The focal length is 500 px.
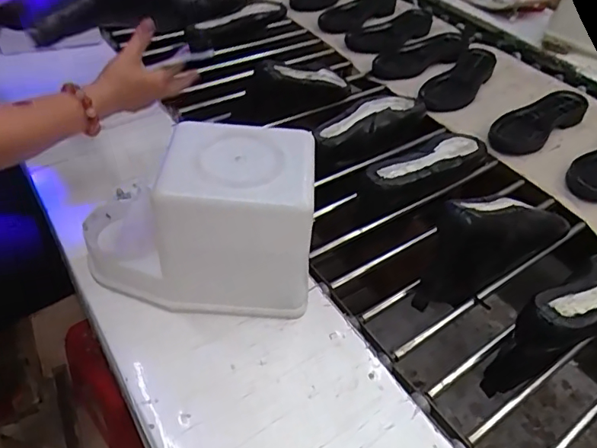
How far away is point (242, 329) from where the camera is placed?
540mm

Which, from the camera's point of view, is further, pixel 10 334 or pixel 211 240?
pixel 10 334

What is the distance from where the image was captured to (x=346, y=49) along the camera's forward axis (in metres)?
1.15

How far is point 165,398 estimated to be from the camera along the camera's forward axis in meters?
0.48

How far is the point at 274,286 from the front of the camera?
52.2 cm

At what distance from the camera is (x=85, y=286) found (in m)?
0.56

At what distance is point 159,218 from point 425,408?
0.34 metres

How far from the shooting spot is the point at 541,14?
4.245 feet

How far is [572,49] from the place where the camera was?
1.18 m

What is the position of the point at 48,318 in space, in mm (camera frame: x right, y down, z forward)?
(-614, 231, 1237)

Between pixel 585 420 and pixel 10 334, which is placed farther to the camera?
pixel 10 334

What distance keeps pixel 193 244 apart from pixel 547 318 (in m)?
0.38

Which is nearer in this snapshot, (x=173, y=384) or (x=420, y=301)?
(x=173, y=384)

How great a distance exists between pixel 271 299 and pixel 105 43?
778 millimetres

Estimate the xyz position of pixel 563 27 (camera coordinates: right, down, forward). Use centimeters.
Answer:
(62.6, -46.5, 119.5)

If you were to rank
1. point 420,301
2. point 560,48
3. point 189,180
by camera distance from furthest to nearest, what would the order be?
point 560,48, point 420,301, point 189,180

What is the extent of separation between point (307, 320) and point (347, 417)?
114 millimetres

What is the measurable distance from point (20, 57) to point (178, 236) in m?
0.77

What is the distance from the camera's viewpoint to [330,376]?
509 mm

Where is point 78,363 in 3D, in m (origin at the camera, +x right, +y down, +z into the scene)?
(-0.500, 0.316, 1.145)

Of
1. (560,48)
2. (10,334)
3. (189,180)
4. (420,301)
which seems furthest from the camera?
(560,48)

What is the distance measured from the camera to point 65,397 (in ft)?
4.10

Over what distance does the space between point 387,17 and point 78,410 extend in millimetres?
1257
